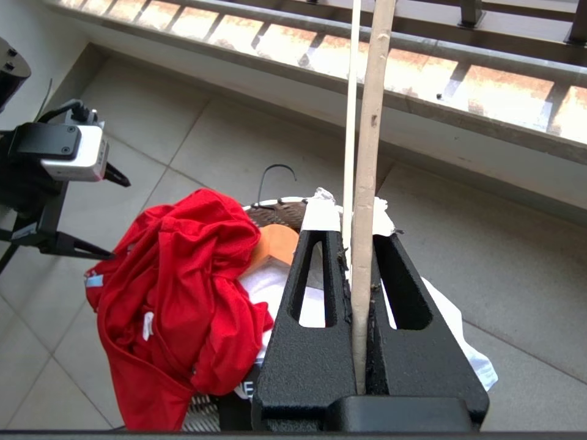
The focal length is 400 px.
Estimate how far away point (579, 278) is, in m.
0.645
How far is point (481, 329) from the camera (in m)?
0.688
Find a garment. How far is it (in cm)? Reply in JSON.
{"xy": [183, 324], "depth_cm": 44.2}
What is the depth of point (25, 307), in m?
1.166
